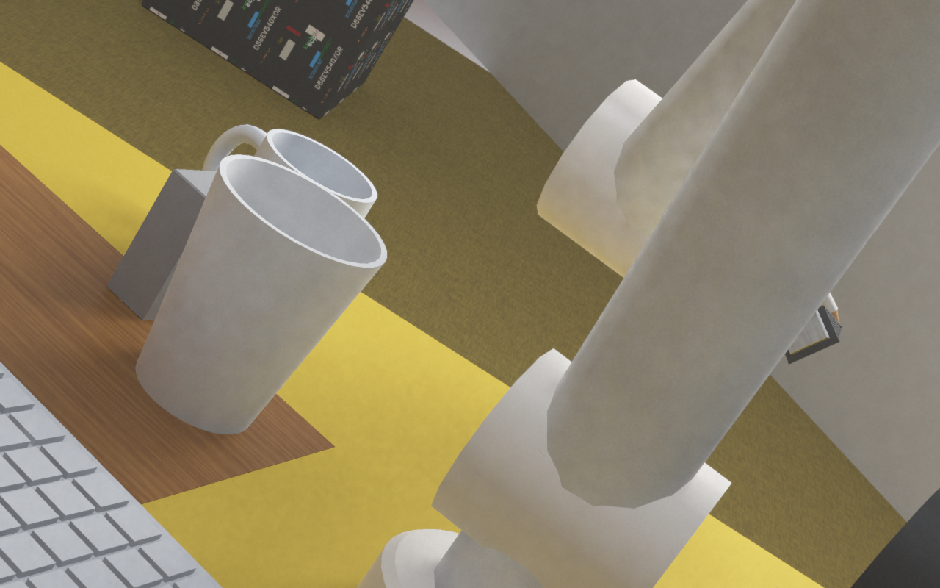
Question: Work out how far pixel [109, 403] is from the camera's viewpoint.
Answer: about 69.0cm

Question: quick check: pixel [69, 101] or the cup @ [253, 292] closer to cam?
Answer: the cup @ [253, 292]

Question: If I'm looking through this camera, how far away is pixel [711, 197]?
Answer: about 51.9cm

Question: Give the depth of pixel [683, 528] relative to the camera.
Answer: about 59.0cm

Question: Tell me the distance from the viewpoint to pixel [482, 514].
Answer: about 60.8cm

Question: Using depth, how far is the cup @ [253, 292] from pixel [212, 40]?
Answer: about 306.4cm

